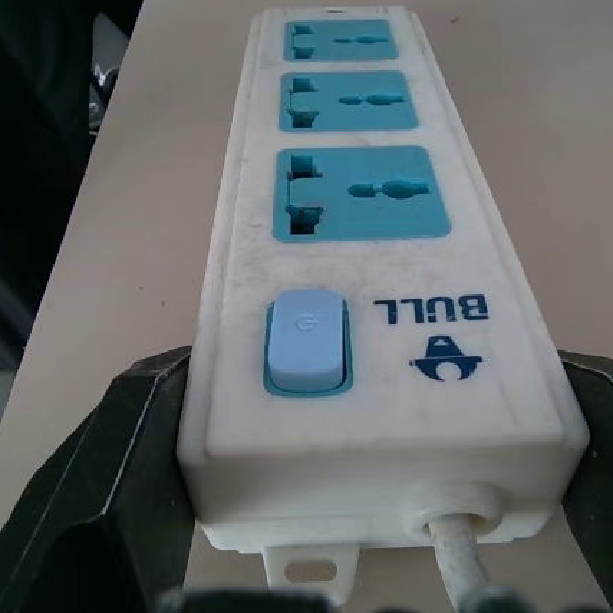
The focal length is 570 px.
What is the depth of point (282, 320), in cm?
8.3
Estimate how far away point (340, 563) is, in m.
0.092
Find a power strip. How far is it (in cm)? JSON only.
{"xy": [361, 137], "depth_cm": 12.3}
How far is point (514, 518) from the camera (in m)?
0.084
